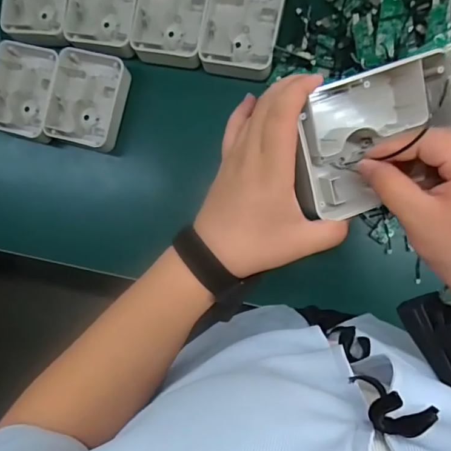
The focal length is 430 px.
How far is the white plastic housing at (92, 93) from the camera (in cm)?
62.7
